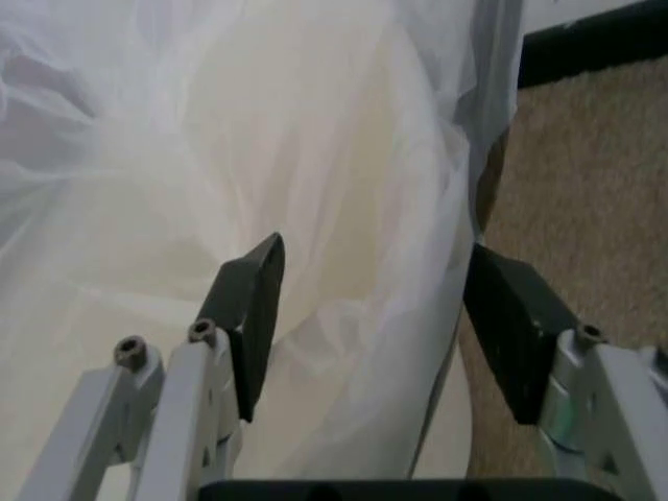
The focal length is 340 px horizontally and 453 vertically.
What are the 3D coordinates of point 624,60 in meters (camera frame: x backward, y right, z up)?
(-0.343, 0.306, 0.149)

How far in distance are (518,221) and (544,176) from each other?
0.046m

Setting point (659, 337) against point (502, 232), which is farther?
point (502, 232)

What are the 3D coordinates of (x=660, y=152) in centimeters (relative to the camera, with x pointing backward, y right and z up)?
(-30.6, 30.5, 6.9)

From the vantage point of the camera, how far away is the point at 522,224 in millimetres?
347

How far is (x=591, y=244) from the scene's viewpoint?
30.9cm

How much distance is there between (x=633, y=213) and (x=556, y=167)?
0.073m

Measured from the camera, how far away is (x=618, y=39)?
0.335 metres

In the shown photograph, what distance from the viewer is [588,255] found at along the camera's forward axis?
1.009 ft

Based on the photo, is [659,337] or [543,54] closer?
[659,337]

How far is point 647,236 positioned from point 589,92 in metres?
0.137

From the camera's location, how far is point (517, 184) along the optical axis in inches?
14.38

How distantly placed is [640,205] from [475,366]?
0.600 feet

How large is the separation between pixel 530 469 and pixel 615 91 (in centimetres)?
29.9

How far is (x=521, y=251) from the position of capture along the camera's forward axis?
339mm

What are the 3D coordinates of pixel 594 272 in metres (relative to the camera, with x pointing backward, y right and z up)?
(-0.300, 0.240, -0.013)

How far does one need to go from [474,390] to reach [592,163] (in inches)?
8.21

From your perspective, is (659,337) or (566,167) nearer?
(659,337)

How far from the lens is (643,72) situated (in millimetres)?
337

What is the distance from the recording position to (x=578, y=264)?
309 millimetres

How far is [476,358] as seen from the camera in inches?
12.76
